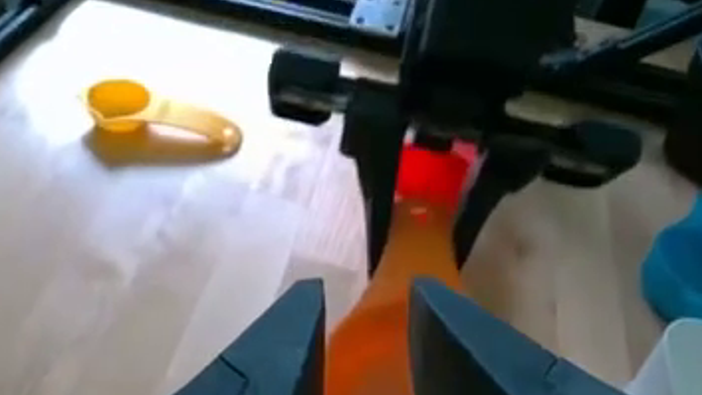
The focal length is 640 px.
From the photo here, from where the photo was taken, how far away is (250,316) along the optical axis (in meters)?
0.407

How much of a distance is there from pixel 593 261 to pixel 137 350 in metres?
0.336

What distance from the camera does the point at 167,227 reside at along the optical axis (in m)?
0.448

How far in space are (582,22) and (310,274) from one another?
1.682ft

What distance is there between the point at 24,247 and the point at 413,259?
0.895ft

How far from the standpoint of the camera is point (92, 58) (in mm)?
573

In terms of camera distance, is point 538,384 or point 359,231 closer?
point 538,384

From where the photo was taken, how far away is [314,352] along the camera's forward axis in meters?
0.081

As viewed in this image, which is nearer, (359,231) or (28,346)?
(28,346)

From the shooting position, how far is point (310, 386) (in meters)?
0.079

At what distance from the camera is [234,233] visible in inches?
17.89

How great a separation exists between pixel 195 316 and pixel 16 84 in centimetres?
28.6

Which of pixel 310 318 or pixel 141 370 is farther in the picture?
pixel 141 370

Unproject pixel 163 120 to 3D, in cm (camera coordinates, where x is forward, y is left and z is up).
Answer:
(51.1, 15.2, 6.2)

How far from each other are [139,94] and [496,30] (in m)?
0.338

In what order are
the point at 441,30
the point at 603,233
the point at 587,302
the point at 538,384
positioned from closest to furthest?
the point at 538,384
the point at 441,30
the point at 587,302
the point at 603,233

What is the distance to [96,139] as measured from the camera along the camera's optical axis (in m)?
0.499

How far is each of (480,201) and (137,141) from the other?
305 millimetres

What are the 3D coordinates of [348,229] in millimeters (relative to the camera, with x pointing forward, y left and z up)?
(476, 3, -24)

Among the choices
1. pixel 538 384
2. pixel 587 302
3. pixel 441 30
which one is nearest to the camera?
pixel 538 384

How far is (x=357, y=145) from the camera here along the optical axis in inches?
12.34

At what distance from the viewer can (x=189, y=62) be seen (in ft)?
1.947

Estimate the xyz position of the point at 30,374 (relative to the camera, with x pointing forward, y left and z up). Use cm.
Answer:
(35.3, 18.3, -10.1)
